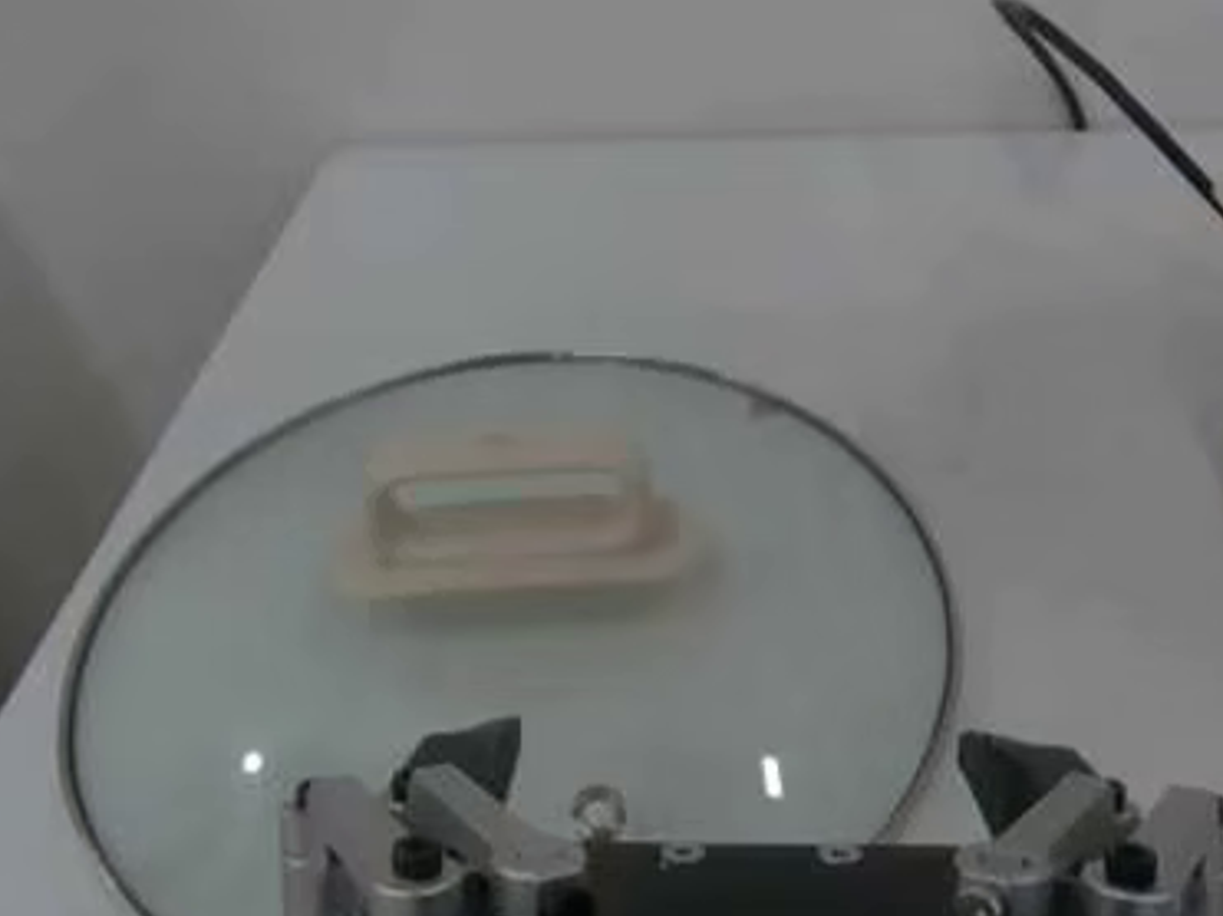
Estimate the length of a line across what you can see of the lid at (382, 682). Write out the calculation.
Actual size ≈ 27.7 cm
Endpoints: (68, 774), (917, 527)
Size in the image = √((917 - 68)² + (774 - 527)²) = 884 px
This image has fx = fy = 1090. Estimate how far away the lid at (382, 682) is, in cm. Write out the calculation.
Distance = focal length · actual size / size in the image = 1090 · 27.7 / 884 = 34.2 cm
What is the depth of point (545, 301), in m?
0.503
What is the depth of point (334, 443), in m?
0.420
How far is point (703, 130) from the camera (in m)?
0.636
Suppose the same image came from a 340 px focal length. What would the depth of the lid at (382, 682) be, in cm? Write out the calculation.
Distance = focal length · actual size / size in the image = 340 · 27.7 / 884 = 10.7 cm
